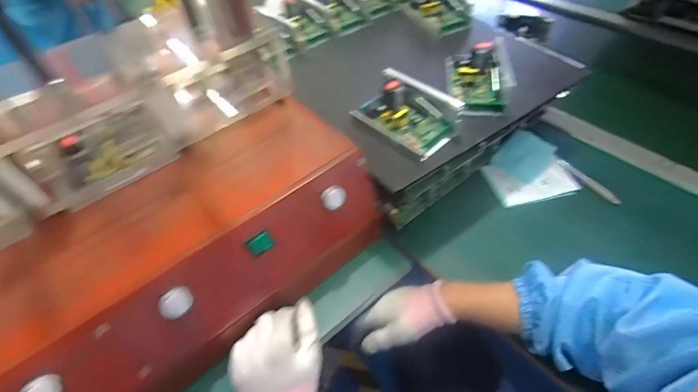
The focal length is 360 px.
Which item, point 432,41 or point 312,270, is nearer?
point 312,270

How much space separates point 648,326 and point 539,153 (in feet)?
1.102

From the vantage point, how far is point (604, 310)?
0.362 m

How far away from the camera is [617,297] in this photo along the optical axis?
0.364 m

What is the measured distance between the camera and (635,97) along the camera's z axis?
73.9cm

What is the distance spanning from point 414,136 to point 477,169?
18.9cm

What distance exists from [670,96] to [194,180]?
0.872 metres

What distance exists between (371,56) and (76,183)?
0.540 m

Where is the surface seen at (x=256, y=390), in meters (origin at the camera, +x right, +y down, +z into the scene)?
(-0.100, 0.211, 0.394)

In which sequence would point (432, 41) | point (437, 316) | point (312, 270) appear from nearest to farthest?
point (437, 316)
point (312, 270)
point (432, 41)

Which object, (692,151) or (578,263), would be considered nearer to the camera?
(578,263)

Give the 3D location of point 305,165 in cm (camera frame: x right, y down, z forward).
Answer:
(-5.5, -3.9, 46.2)

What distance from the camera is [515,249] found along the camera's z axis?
0.579 meters

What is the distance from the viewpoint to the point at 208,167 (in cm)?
45.0

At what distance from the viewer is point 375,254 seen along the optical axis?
0.518 metres

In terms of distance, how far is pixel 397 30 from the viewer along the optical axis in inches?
26.97

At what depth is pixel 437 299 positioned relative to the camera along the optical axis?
0.453 metres

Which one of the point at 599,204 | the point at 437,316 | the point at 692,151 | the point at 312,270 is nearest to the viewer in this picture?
the point at 437,316

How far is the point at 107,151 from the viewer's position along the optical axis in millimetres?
421

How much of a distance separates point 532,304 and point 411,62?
500 millimetres

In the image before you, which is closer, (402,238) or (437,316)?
(437,316)

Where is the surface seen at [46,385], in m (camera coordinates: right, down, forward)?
(-0.261, 0.164, 0.313)

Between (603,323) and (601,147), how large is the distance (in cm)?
36.8
